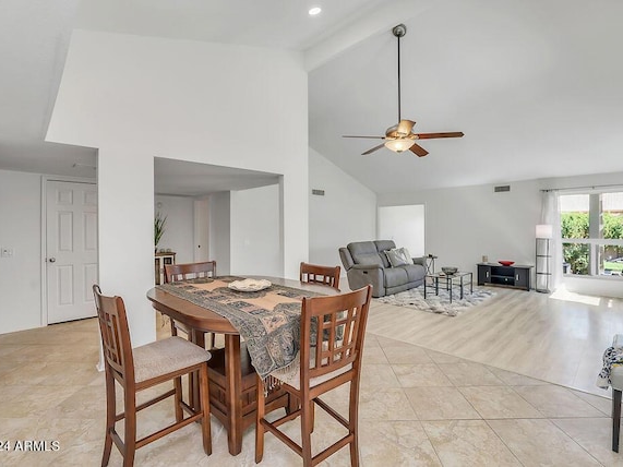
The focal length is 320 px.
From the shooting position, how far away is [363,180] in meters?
8.44

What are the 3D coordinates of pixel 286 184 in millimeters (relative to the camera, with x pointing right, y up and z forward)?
(-316, 626, 4203)

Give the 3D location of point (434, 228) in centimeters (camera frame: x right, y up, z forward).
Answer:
(309, 12, 795)

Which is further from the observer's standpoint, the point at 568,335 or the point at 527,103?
the point at 527,103

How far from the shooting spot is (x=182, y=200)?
255 inches

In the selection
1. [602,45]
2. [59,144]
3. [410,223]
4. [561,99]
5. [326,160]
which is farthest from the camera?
[410,223]

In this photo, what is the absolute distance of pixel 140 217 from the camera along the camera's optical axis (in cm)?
305

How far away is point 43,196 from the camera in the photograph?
430cm

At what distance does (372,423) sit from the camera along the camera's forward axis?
211 centimetres

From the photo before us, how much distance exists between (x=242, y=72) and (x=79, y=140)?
1.86 m

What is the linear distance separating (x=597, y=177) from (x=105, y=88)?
7.62 meters

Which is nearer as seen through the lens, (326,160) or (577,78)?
(577,78)

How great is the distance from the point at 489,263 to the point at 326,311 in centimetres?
665

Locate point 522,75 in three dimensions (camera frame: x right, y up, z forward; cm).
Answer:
(275, 206, 411)

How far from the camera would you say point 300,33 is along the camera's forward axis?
3750 millimetres

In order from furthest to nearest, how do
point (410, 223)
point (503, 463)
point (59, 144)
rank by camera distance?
point (410, 223) → point (59, 144) → point (503, 463)

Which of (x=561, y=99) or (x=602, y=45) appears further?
(x=561, y=99)

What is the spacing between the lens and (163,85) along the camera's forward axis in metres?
3.17

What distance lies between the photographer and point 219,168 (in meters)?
3.73

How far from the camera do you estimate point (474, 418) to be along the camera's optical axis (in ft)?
7.02

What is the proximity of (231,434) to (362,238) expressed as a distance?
721cm

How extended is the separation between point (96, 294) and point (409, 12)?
3.78 m

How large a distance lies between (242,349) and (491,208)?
668cm
